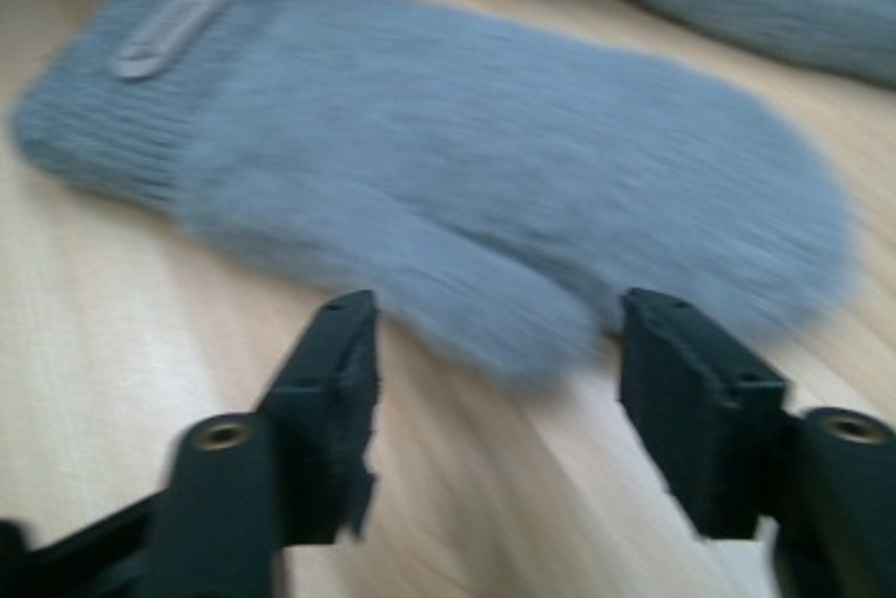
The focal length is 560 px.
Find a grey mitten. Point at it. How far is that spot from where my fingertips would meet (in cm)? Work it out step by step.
Where the fingertips would meet: pixel (495, 324), depth ≈ 11.2 cm
Grey mitten: pixel (423, 153), depth ≈ 13.6 cm
Ahead = object depth - fingertip depth = 13.6 - 11.2 = 2.4 cm
Right of the fingertips ≈ -1.6 cm
Down from the fingertips ≈ -4.1 cm
Straight-line distance = √(ahead² + right² + down²) = √(2.4² + (-1.6)² + (-4.1)²) = 5.0 cm
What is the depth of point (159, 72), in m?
0.15
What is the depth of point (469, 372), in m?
0.14
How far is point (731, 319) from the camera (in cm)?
12.5
